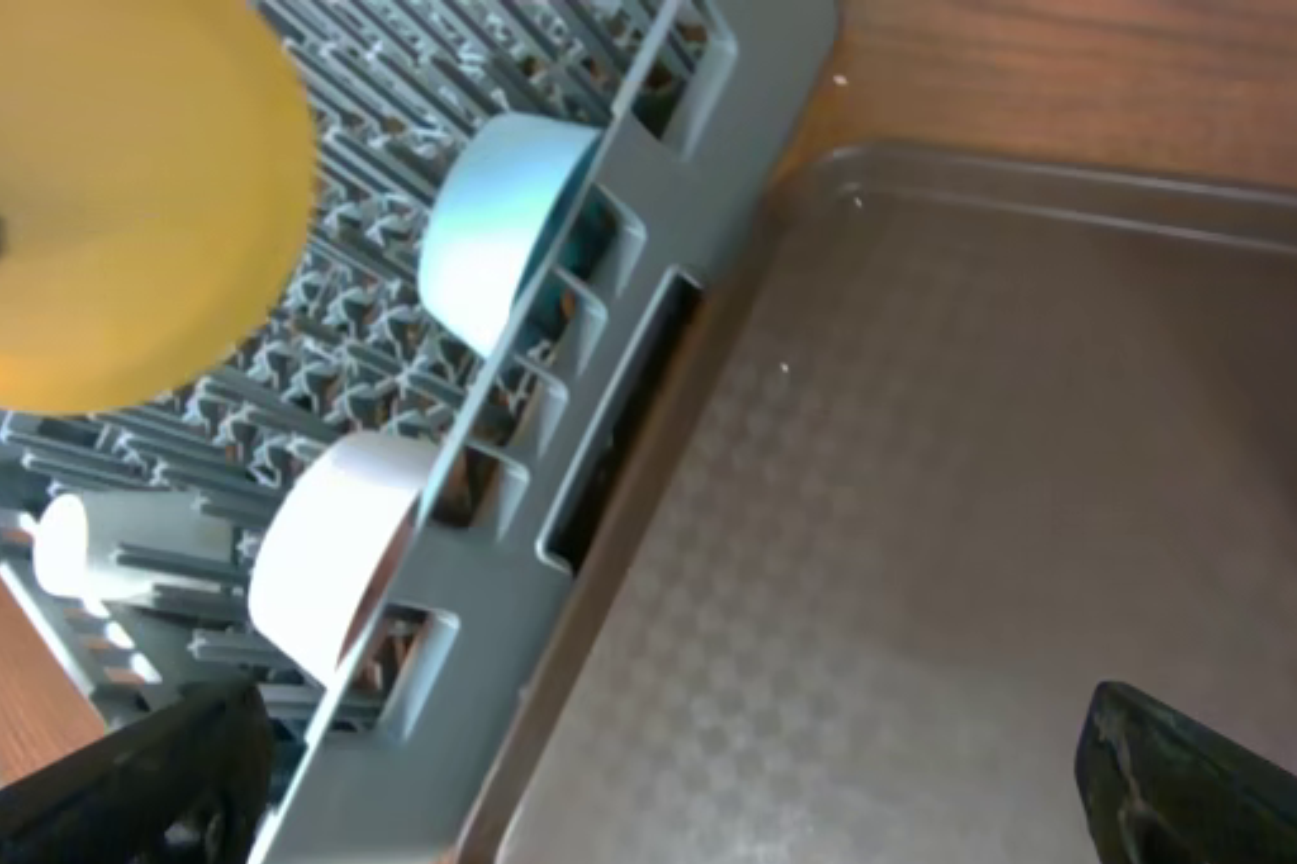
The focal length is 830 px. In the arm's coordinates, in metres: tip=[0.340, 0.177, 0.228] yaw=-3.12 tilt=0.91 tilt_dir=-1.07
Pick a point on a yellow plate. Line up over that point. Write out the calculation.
Yellow plate: pixel (94, 115)
Where the gripper would land: (1011, 757)
Error right in the picture ≈ -0.203 m
Error up in the picture ≈ 0.183 m
Picture right, in the arm's axes = (cos(yaw), sin(yaw)) = (cos(-3.12), sin(-3.12)) = (-1.000, -0.022)
Picture up, in the arm's axes = (-sin(yaw), cos(yaw)) = (0.022, -1.000)
Move = error right * picture right + error up * picture up = -0.203 * (-1.000, -0.022) + 0.183 * (0.022, -1.000) = (0.207, -0.179) m
Target = tip + move = (0.340, 0.177) + (0.207, -0.179) = (0.547, -0.002) m
Distance to move = sqrt(0.207^2 + (-0.179)^2) = 0.274 m
Lined up already (within 0.02 m)? 0.274 >= 0.02, so no
